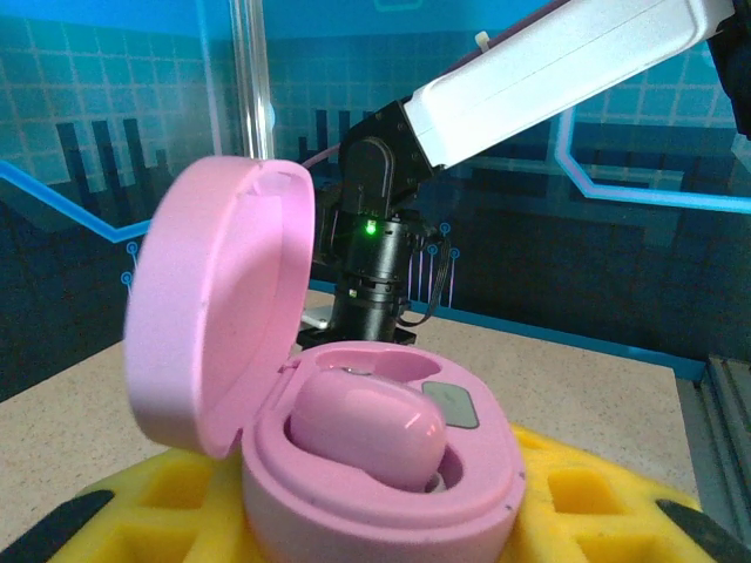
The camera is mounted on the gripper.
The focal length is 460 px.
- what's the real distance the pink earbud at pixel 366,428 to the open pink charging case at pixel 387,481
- 0.8 cm
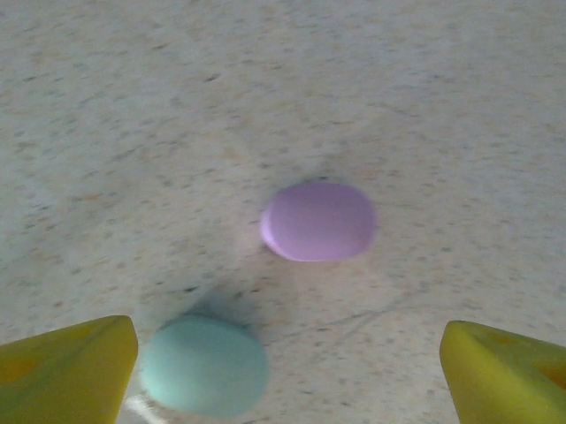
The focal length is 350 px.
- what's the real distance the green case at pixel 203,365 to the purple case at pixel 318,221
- 8.6 cm
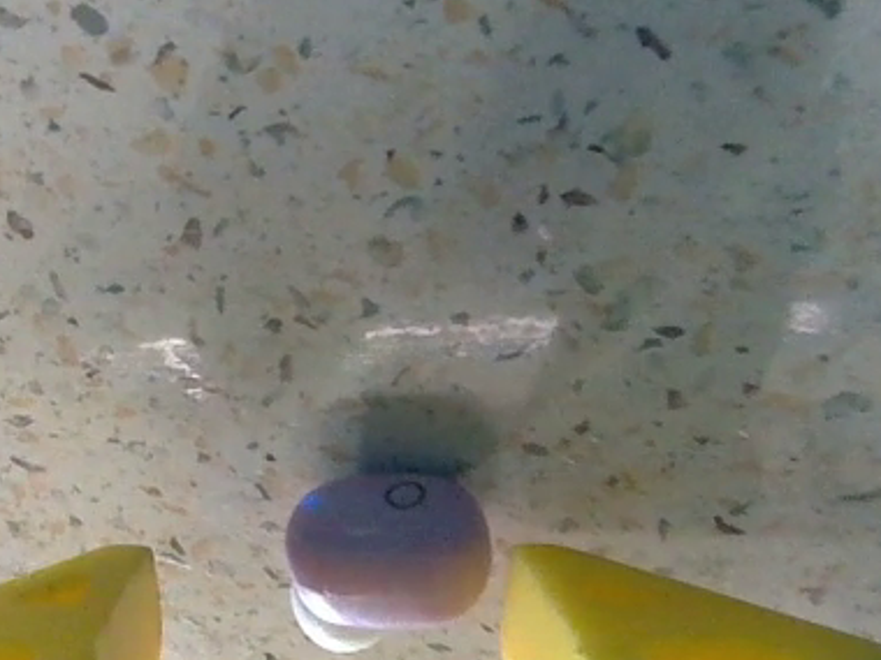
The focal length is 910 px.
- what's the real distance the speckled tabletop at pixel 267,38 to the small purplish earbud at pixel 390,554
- 5.0 cm
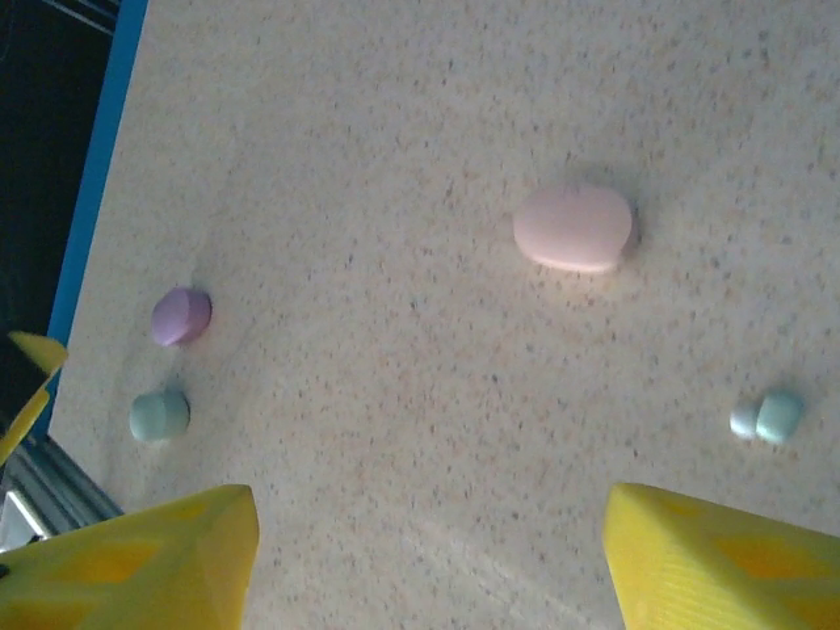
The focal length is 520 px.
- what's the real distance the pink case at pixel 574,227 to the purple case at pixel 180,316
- 33.0 cm
